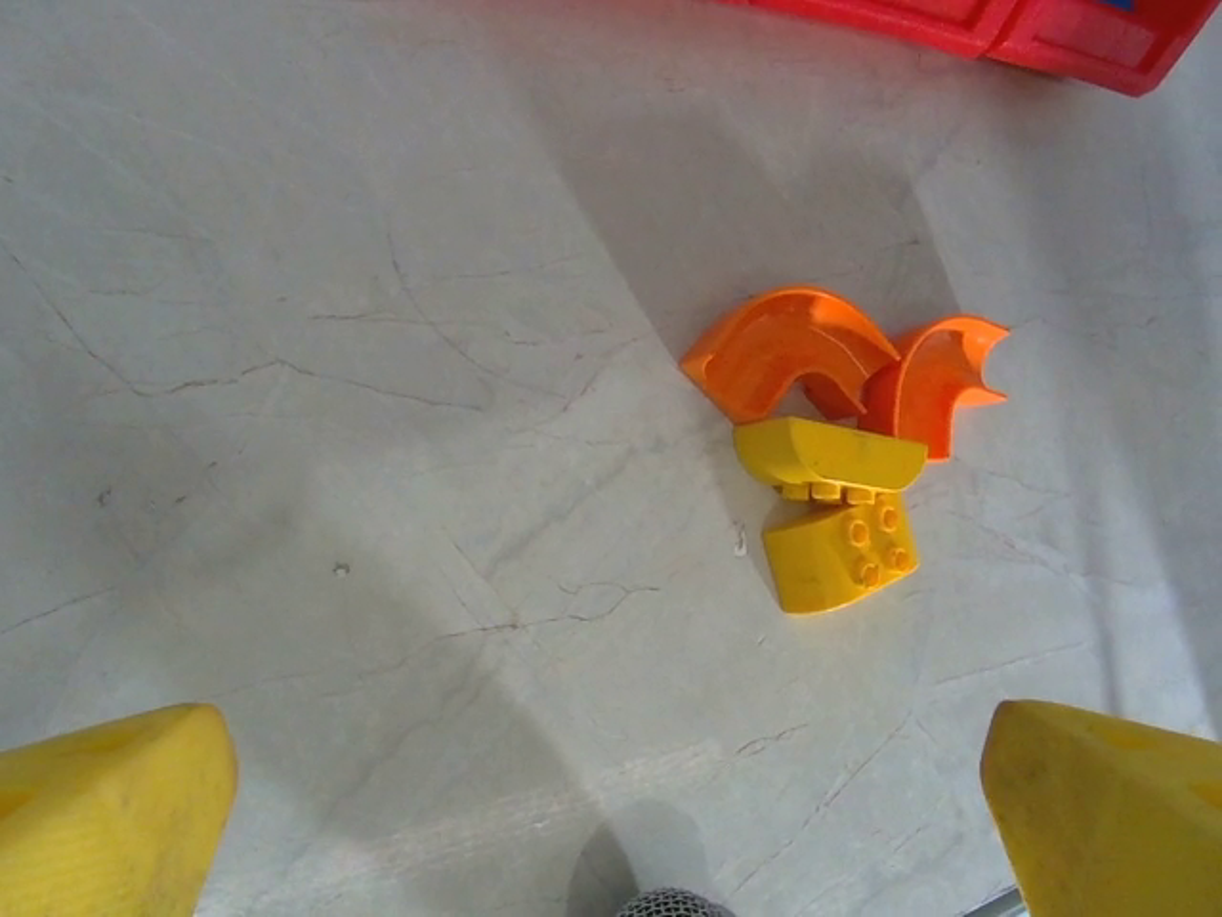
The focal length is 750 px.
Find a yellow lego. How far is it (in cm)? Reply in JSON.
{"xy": [837, 554], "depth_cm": 26.4}
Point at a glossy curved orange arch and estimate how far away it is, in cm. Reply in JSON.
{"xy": [795, 333], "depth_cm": 27.0}
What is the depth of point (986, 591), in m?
0.323
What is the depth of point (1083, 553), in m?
0.354
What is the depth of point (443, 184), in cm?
23.3
